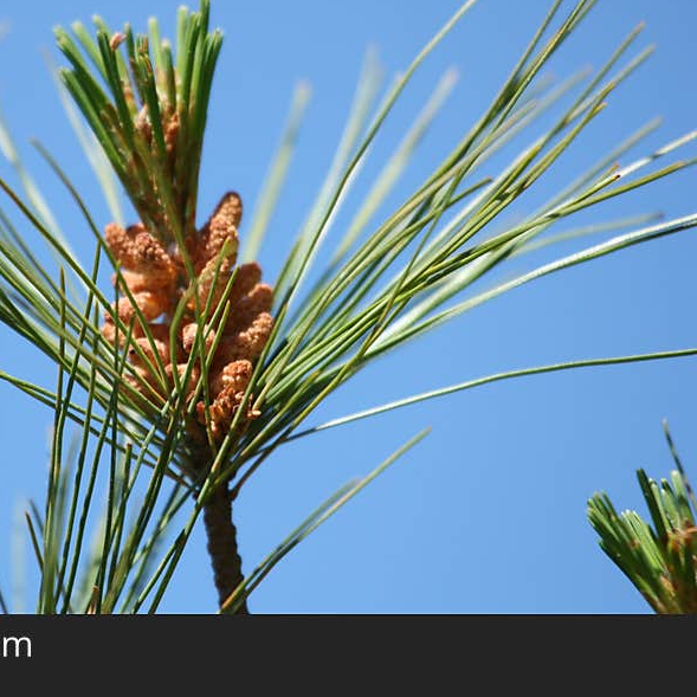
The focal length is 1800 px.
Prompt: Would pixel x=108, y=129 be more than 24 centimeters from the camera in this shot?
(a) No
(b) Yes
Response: b

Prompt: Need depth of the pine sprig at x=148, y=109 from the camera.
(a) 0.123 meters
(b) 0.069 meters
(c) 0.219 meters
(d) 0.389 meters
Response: d

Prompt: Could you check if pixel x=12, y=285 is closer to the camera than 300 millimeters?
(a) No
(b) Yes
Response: a

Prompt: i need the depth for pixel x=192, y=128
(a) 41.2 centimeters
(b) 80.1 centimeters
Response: a

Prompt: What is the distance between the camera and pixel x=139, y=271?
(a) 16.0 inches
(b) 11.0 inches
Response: a

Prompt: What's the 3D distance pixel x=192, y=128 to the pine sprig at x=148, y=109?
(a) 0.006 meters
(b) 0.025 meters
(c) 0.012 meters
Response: b

